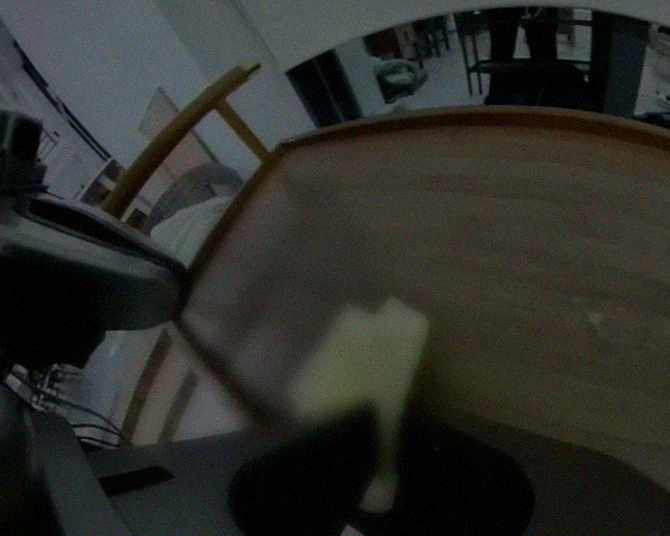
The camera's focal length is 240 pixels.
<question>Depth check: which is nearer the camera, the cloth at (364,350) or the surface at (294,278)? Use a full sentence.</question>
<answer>Of the cloth at (364,350) and the surface at (294,278), the one in front from the camera's view is the cloth at (364,350).</answer>
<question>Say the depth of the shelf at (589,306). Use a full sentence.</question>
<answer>Looking through the camera, the shelf at (589,306) is about 0.07 metres away.</answer>
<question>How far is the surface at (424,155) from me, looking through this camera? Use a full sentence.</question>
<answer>Measured from the camera, the surface at (424,155) is 0.19 metres away.</answer>
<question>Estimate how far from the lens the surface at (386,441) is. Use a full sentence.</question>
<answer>The picture puts the surface at (386,441) at a depth of 0.09 metres.</answer>
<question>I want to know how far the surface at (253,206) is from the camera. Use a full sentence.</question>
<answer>Seen from the camera, the surface at (253,206) lies at a depth of 0.31 metres.</answer>
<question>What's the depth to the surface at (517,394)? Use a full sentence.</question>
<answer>The surface at (517,394) is at a depth of 0.08 metres.</answer>
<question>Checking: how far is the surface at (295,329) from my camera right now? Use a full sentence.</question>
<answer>The camera is separated from the surface at (295,329) by 0.17 metres.</answer>
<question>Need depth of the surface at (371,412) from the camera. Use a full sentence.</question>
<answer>From the lens, the surface at (371,412) is about 0.09 metres away.</answer>
